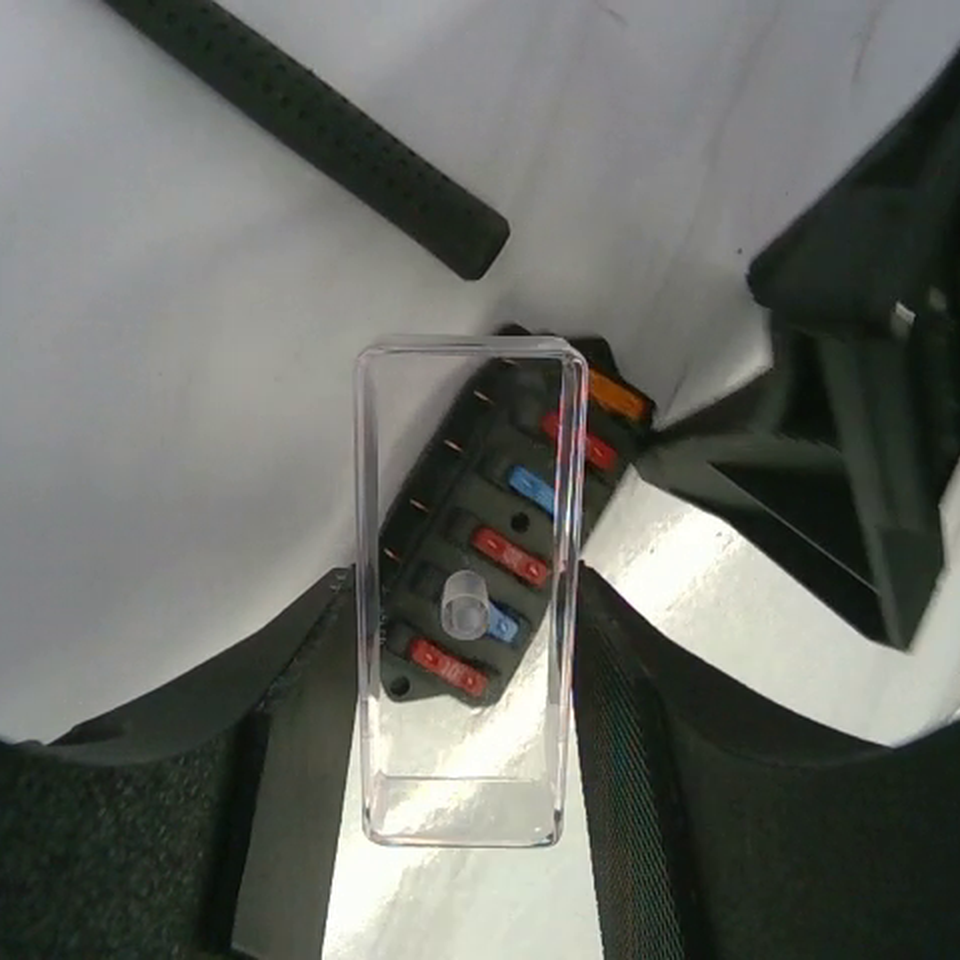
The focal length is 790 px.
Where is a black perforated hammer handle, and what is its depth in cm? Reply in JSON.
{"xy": [211, 41], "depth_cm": 18.4}
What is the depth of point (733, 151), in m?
0.229
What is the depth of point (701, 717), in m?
0.078
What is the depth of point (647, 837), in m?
0.078
